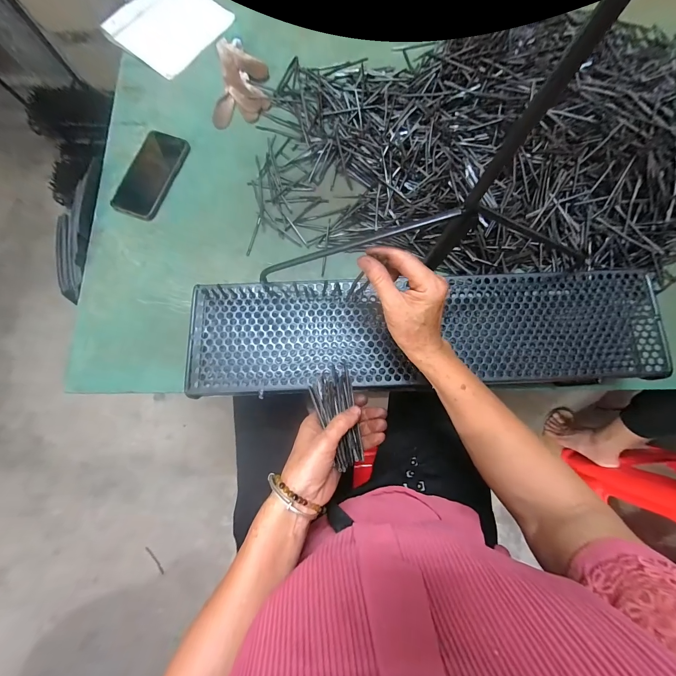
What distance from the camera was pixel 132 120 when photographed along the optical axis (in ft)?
1.773

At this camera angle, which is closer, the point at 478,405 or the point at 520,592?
the point at 520,592

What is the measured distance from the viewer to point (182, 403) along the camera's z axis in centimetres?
102.1

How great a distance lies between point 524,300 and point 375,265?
0.228m

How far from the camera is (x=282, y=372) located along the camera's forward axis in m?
0.369

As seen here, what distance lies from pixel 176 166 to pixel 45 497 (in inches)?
44.50

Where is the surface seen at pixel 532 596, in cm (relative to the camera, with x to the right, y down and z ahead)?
(13.1, 17.4, 20.2)

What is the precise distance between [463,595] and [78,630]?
1.392m

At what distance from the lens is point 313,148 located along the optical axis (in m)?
0.523

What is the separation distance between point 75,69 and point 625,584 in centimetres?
173.4

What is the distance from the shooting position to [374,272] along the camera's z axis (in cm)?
30.2

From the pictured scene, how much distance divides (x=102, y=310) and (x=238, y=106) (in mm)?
440

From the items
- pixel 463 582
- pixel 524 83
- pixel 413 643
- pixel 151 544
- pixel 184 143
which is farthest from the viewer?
pixel 151 544

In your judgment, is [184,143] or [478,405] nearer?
[478,405]

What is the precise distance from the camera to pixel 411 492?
1.444 ft

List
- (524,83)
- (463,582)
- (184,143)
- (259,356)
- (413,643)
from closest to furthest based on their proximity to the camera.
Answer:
(413,643)
(463,582)
(259,356)
(524,83)
(184,143)

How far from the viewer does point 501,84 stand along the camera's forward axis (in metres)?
0.482

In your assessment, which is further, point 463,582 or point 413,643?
point 463,582

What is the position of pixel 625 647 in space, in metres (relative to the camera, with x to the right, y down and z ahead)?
(0.154, 0.166, 0.161)

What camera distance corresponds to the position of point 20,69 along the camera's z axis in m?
1.071

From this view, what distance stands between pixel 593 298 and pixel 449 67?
45.9 cm

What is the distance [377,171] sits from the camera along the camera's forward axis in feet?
1.663

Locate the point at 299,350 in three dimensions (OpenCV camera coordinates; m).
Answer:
(-0.049, 0.016, 0.377)
